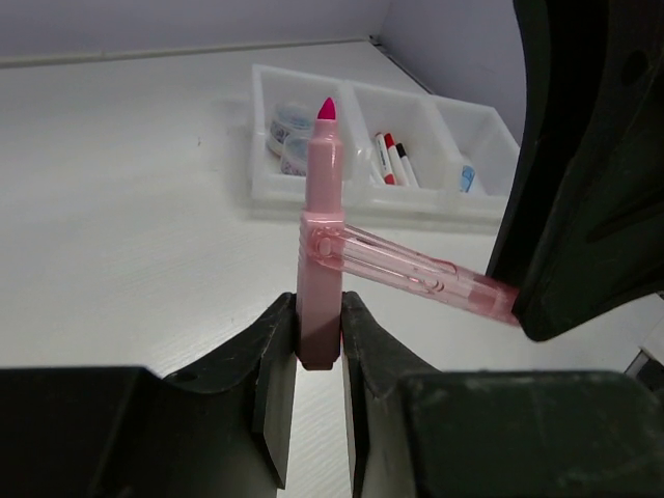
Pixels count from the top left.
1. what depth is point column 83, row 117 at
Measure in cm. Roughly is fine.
The camera is 47 centimeters from point column 83, row 117.
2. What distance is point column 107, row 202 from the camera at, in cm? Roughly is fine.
41 centimeters or so.
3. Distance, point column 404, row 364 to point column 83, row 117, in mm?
529 millimeters or so.
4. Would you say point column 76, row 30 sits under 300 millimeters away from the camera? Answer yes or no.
no
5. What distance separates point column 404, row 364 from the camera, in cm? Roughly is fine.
Somewhere near 8 centimeters.
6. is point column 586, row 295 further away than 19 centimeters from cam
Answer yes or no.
no
